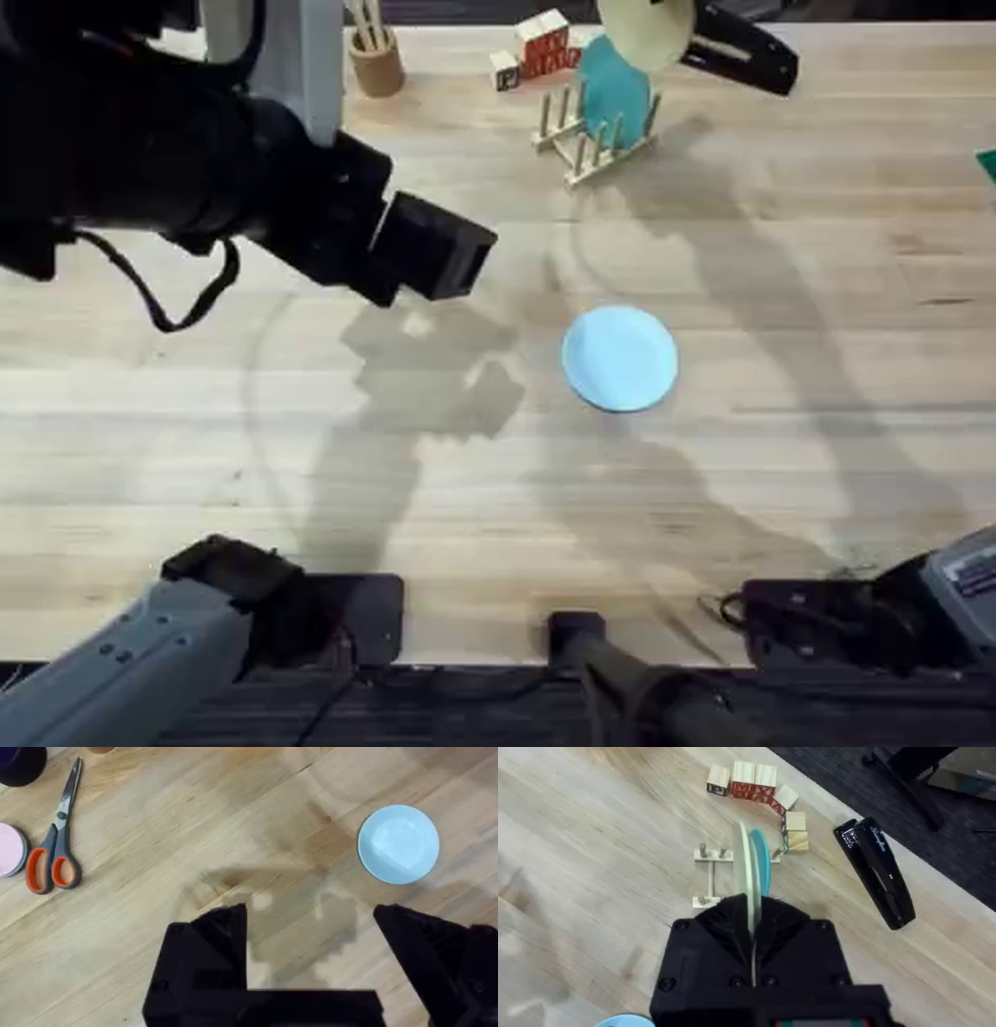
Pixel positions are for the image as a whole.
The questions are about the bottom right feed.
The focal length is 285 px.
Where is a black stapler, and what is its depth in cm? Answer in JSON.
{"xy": [878, 871], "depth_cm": 41.6}
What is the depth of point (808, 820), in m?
0.45
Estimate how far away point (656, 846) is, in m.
0.41
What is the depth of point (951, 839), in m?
1.49
